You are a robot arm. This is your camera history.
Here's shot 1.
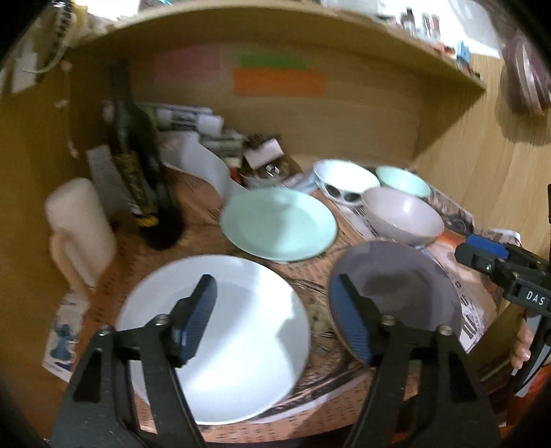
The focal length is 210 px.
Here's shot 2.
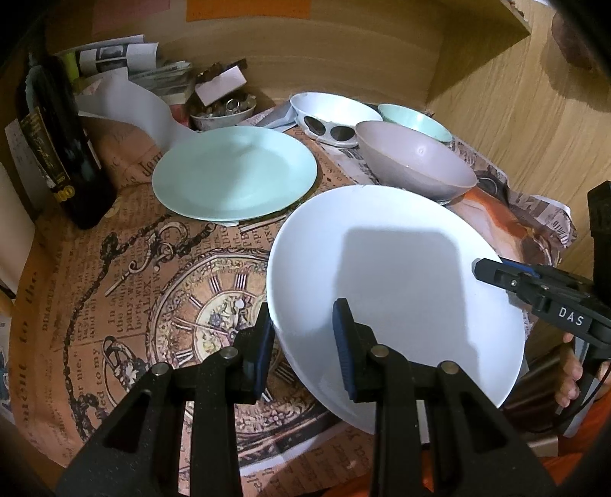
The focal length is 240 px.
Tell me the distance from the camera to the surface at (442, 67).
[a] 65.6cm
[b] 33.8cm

b

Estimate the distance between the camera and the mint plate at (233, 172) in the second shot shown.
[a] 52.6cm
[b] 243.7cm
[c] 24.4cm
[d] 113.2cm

c

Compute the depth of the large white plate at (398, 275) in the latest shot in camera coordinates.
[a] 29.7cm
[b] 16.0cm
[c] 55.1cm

b

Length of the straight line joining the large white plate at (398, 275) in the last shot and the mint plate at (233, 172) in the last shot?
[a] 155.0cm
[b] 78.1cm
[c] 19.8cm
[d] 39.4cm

c

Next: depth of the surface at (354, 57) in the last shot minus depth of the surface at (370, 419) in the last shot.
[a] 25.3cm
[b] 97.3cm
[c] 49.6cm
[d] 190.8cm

a

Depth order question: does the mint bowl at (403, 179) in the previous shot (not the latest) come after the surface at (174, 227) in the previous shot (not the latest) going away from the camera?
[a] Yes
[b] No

a

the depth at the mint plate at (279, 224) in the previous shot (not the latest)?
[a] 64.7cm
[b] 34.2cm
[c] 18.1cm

b

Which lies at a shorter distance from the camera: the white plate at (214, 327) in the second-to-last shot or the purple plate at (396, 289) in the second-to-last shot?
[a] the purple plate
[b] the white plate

b

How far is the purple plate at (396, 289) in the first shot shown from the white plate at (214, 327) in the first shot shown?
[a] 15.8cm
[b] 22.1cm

b

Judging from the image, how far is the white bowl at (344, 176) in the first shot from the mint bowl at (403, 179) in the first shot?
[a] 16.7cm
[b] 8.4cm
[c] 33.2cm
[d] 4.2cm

a

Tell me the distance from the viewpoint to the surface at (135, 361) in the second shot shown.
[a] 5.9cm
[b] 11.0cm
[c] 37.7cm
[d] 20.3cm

b

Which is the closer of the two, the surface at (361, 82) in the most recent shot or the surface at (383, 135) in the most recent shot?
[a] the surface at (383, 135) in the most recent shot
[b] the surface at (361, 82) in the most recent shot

a

